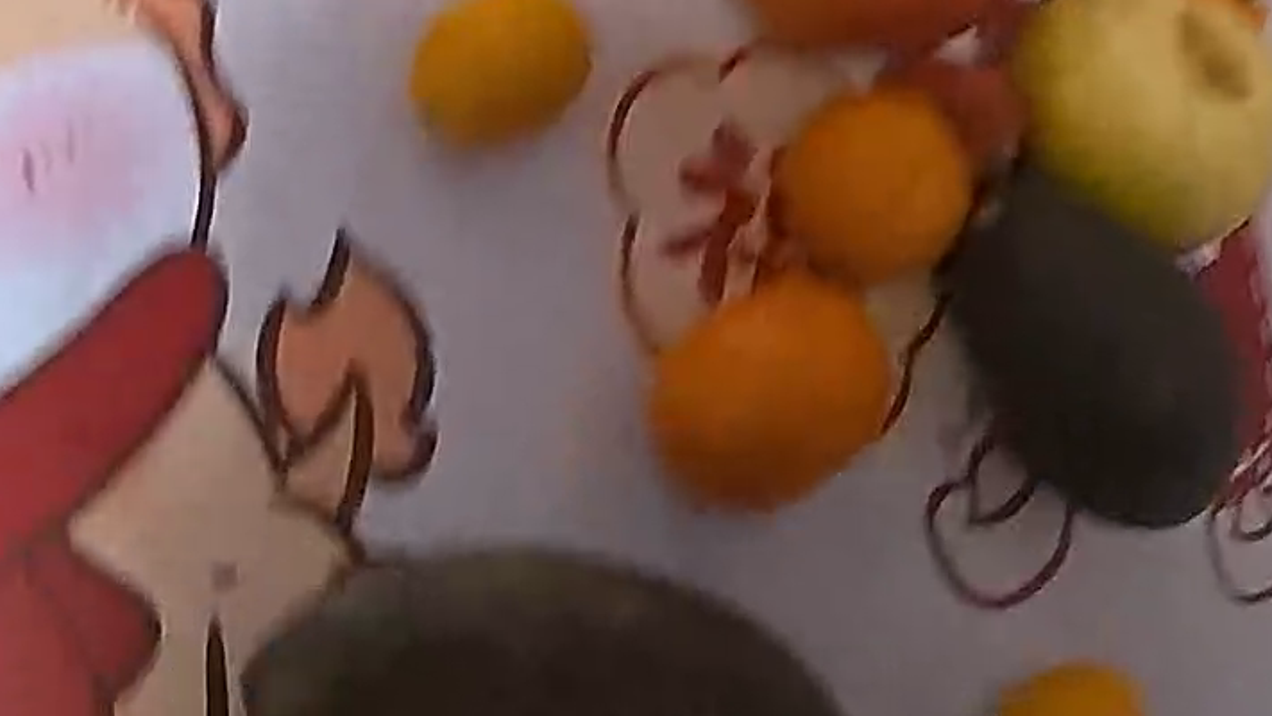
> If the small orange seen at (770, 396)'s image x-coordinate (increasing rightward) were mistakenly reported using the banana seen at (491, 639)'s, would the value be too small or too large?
Too small.
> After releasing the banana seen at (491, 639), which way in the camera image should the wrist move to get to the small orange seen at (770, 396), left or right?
Right.
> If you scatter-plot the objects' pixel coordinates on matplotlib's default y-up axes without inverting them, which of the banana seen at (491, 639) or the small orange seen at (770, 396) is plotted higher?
The banana.
